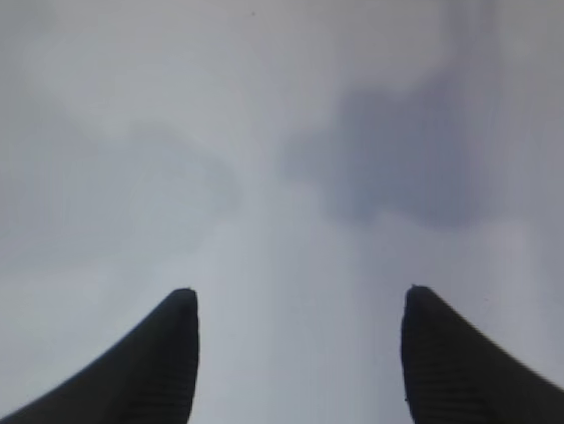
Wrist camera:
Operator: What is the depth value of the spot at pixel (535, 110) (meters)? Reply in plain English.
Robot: Seen from the camera, the spot at pixel (535, 110) lies at a depth of 0.234 meters.
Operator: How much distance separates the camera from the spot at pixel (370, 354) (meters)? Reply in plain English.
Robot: The camera is separated from the spot at pixel (370, 354) by 0.239 meters.
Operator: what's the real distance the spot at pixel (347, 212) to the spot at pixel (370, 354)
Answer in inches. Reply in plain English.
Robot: The 3D distance between the spot at pixel (347, 212) and the spot at pixel (370, 354) comes to 2.7 inches.
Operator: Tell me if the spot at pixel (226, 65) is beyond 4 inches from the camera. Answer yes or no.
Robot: yes
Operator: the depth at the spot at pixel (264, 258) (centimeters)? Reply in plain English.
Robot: Relative to the camera, the spot at pixel (264, 258) sits at a depth of 23.8 centimeters.
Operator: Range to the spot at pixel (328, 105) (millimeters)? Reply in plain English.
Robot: Measured from the camera, the spot at pixel (328, 105) is 235 millimeters away.
